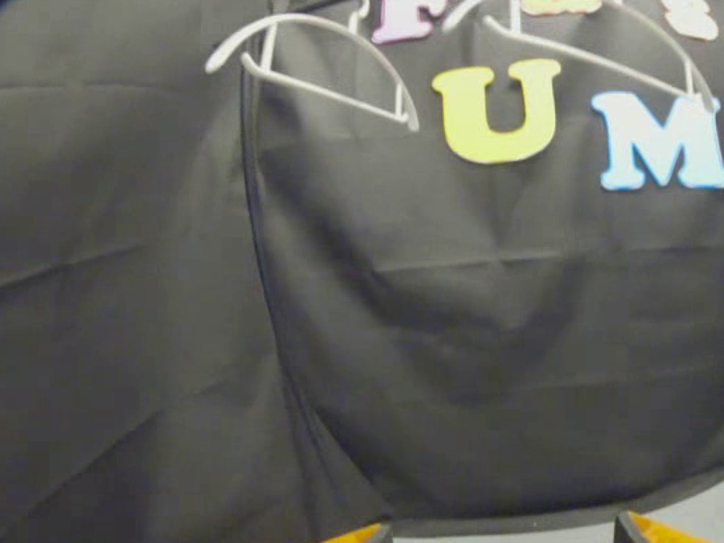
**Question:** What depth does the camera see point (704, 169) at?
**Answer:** 75.1 centimetres

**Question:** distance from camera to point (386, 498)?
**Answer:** 122.4 centimetres

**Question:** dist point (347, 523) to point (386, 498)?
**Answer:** 17.1 centimetres

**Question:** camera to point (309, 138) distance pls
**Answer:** 109.5 centimetres

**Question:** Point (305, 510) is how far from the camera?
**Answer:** 106.7 centimetres

